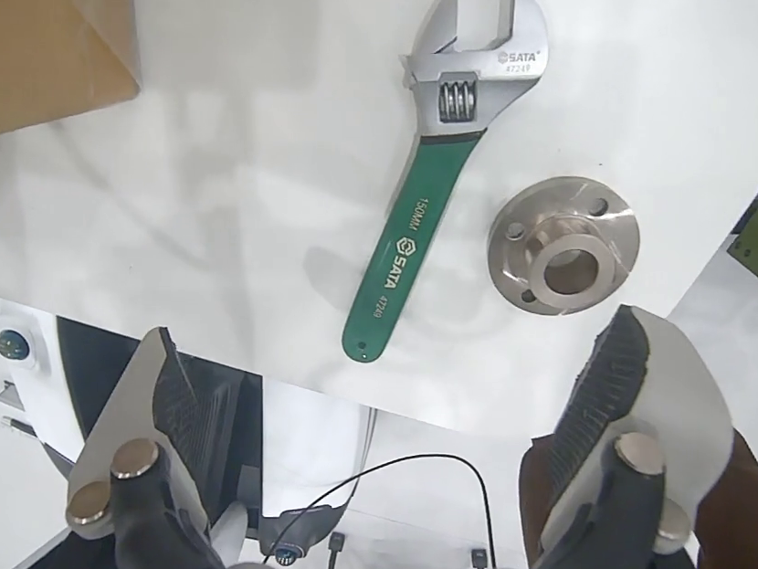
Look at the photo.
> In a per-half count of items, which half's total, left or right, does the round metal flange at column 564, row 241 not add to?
left
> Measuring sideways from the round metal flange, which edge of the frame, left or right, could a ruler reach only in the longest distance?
left
